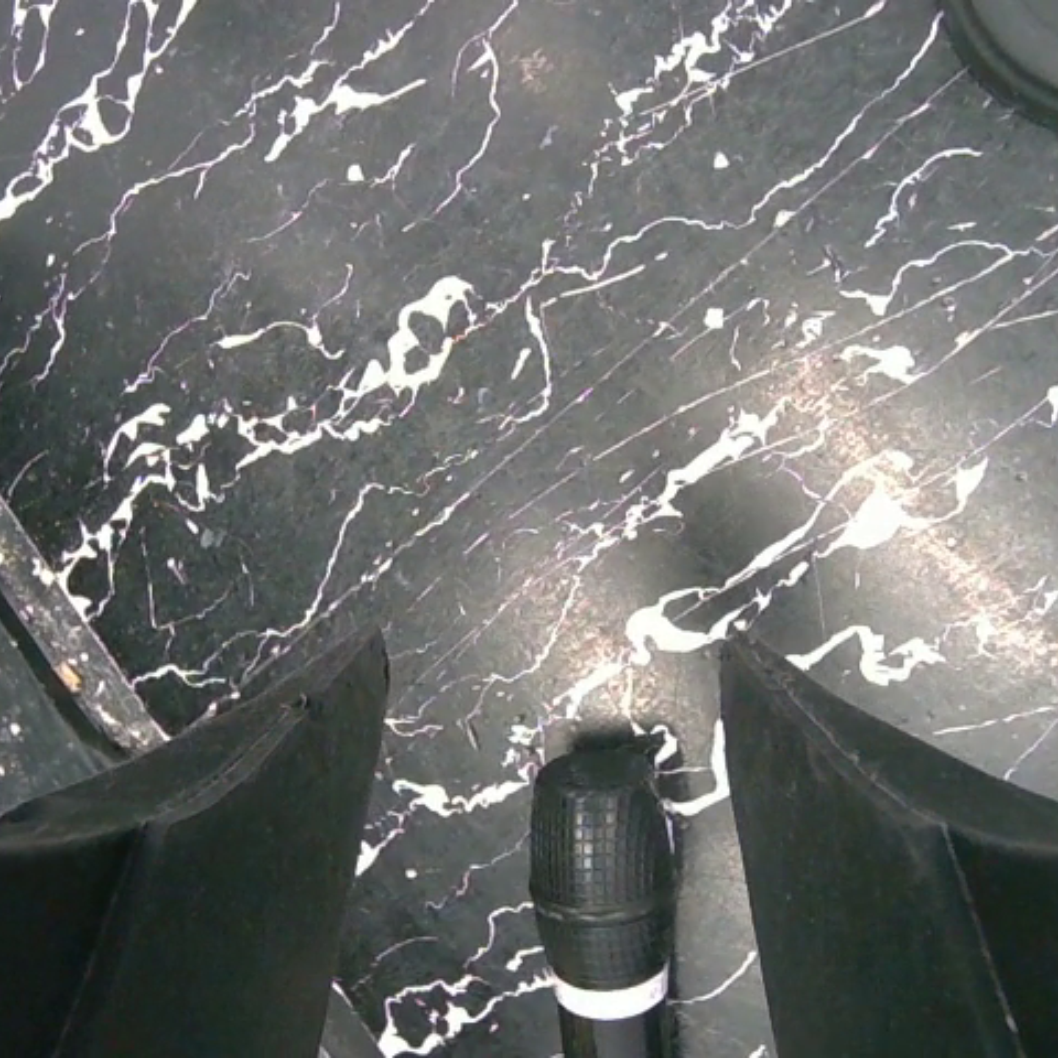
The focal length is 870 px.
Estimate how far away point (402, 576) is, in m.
0.305
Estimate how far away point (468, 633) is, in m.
0.300
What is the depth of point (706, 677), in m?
0.280
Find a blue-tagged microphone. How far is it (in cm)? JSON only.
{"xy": [605, 865], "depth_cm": 24.8}
